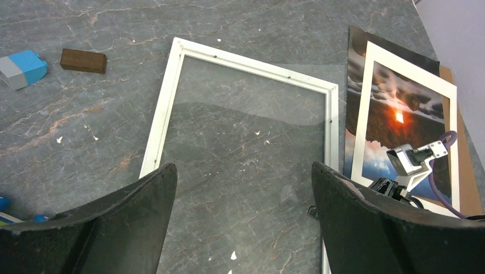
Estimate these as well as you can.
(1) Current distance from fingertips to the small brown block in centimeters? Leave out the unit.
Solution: 38.0
